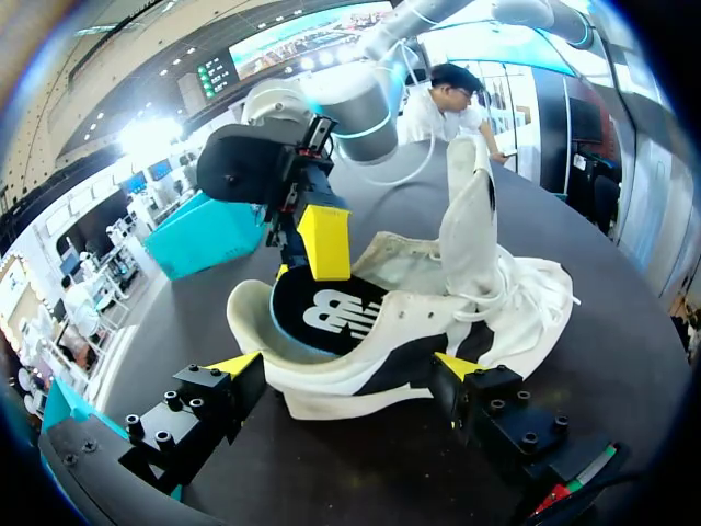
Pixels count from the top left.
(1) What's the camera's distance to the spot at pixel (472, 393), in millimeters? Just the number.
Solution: 64
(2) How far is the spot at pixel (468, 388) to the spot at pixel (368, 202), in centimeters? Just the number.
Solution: 45.5
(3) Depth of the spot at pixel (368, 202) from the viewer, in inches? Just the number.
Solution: 19.0
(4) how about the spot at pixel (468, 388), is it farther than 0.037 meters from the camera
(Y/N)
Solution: Y.
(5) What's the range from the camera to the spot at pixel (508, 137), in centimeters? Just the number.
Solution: 139.7
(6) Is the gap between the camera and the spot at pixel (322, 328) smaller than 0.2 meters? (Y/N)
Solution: Y.
